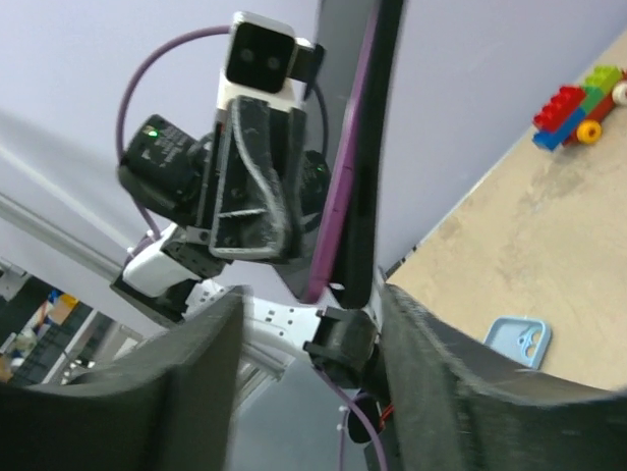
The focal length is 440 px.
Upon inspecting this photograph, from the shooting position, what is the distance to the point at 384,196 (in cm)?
82.0

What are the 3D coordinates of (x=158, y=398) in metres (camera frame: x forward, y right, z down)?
(0.065, -0.023, 0.024)

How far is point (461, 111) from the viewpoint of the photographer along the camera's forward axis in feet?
2.49

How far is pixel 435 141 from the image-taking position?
0.78 meters

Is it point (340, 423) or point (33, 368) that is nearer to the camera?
point (340, 423)

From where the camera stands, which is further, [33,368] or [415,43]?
[33,368]

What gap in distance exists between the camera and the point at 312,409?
0.75m

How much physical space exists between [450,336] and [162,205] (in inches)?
11.81

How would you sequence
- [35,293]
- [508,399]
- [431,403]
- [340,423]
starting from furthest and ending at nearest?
[35,293] > [340,423] > [431,403] > [508,399]

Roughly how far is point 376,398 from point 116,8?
72.7 cm

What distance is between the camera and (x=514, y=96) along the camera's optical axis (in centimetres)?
74.8

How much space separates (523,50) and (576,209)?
12.86 inches

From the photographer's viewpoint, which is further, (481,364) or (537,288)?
(537,288)

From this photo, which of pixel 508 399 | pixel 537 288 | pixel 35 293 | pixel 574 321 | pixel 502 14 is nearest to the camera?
pixel 508 399

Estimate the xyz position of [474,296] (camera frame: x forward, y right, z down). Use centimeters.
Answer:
(59.8, 21.9, 8.2)

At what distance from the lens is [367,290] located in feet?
0.62

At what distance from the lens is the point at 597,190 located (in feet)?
1.74

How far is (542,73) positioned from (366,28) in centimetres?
70.5

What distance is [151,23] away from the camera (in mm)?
731

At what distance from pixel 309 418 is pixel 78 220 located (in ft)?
2.01

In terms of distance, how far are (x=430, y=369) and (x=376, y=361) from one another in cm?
50.5

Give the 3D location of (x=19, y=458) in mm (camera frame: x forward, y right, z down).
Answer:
(40, -27, 21)

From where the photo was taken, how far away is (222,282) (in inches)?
34.23
